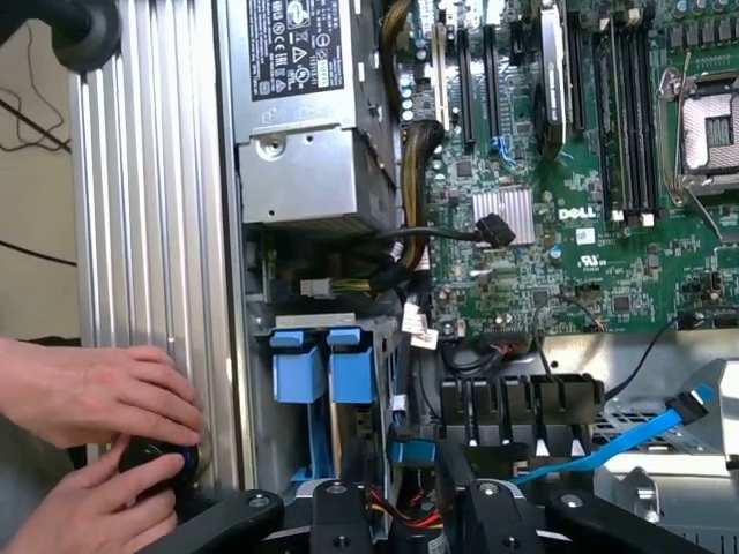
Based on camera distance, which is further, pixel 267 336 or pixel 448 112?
pixel 448 112

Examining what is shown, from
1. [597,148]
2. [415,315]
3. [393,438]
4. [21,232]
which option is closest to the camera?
[393,438]

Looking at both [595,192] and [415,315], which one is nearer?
[415,315]

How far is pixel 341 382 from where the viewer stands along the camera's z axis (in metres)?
0.241

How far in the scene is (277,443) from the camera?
0.912ft

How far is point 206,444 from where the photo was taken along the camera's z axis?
1.401 feet

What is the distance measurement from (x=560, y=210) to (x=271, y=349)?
0.790 ft

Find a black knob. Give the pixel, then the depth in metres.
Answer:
[141,451], 0.384 metres

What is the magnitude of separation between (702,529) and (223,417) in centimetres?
37.2

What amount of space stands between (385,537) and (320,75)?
244 mm

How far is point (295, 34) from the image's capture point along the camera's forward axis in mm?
234

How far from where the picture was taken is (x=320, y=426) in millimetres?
271

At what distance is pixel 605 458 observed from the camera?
23.3cm

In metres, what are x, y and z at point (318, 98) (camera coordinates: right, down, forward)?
(-0.026, -0.094, 0.232)

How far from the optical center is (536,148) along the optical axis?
1.067 ft

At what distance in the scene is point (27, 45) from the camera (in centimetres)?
147.0

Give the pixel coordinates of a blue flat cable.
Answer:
(624, 443)

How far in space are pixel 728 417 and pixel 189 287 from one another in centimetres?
42.4

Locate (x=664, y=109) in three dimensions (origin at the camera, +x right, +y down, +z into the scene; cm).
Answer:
(22.0, -12.9, 33.4)
